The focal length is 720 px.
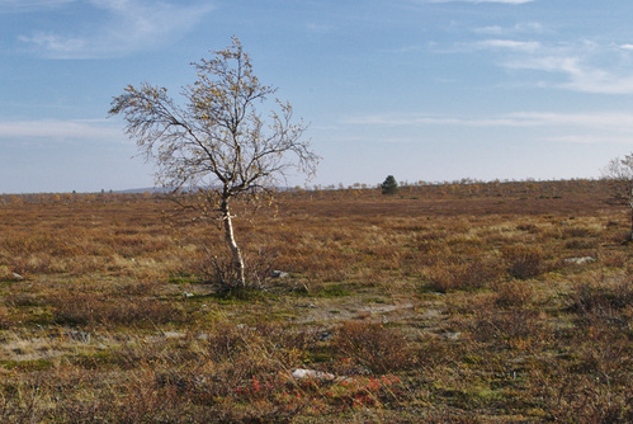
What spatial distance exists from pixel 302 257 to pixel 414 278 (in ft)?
17.2

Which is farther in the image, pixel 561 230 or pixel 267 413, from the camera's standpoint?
pixel 561 230

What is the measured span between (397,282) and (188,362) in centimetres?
1119

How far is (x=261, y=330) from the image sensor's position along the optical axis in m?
14.2

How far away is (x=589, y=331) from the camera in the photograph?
47.8 feet

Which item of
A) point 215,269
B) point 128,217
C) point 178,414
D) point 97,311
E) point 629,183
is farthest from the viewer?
point 128,217

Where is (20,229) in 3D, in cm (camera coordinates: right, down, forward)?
(-1848, 122, 4308)

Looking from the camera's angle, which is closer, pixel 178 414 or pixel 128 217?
pixel 178 414

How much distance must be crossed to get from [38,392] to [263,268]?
1208cm

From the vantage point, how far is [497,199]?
80.8 meters

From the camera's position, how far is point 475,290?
20.5 meters

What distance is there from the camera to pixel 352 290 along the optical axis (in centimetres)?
2072

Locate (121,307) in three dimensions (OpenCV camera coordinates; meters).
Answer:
(-4.54, 2.23, 16.44)

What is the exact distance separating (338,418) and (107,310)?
8.32 metres

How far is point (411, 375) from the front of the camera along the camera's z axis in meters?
11.7

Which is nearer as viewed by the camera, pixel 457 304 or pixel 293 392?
pixel 293 392

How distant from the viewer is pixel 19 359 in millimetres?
11957

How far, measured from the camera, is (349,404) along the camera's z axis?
1004 cm

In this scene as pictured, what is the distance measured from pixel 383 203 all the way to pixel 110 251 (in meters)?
50.1

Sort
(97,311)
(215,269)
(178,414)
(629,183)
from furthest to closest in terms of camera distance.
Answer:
(629,183) > (215,269) > (97,311) > (178,414)

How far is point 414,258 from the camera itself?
90.3 feet

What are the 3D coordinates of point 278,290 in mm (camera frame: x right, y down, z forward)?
(-1154, 2112, 20215)

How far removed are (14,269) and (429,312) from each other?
1416 cm
